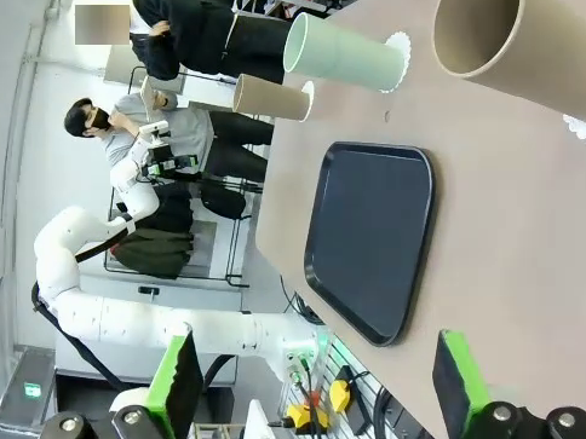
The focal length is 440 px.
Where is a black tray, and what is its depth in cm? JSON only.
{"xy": [374, 196], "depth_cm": 63.6}
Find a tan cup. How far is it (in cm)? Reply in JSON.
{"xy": [563, 73], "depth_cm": 23.0}
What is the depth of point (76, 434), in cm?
8.2
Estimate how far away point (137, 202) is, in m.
1.19
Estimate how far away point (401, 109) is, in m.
0.59
